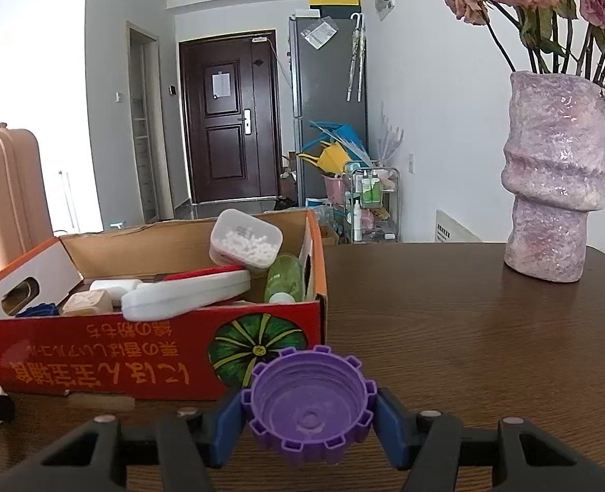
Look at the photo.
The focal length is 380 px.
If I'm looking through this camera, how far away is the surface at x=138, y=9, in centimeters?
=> 294.7 centimeters
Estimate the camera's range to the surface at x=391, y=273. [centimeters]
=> 42.0 centimeters
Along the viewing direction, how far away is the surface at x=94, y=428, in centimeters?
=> 7.5 centimeters
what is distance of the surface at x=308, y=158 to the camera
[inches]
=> 107.0 inches
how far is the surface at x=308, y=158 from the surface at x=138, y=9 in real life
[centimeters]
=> 237.6 centimeters
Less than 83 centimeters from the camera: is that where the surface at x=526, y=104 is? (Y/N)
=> Y
